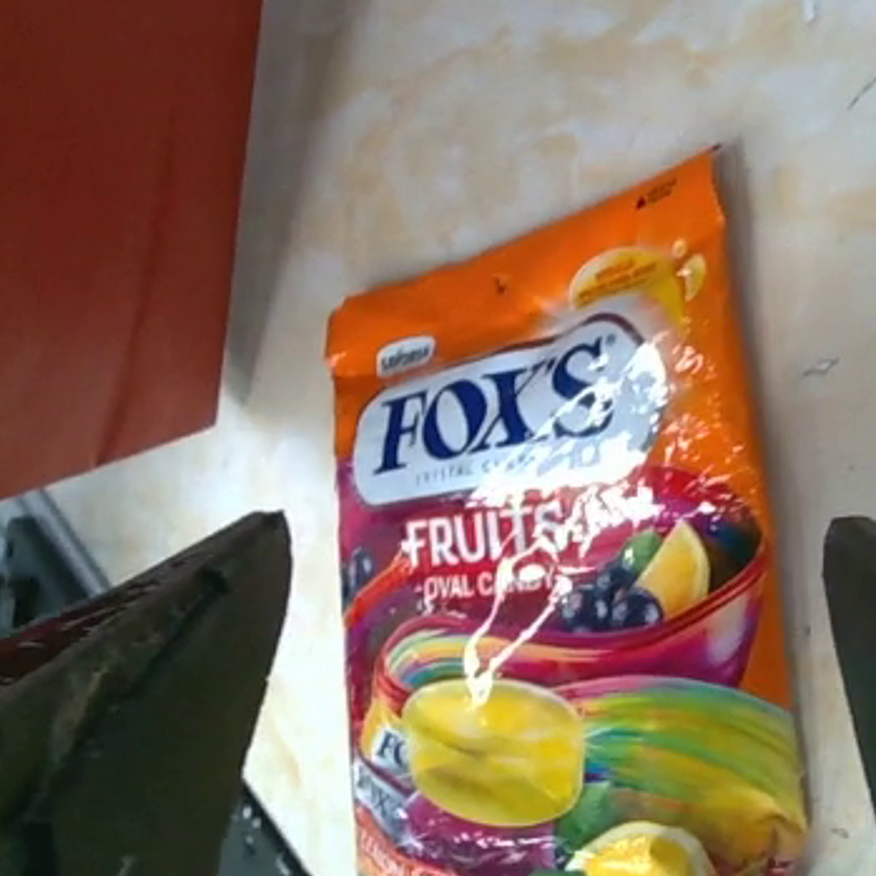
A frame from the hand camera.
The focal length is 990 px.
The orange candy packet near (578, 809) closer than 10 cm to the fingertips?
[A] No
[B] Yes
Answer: B
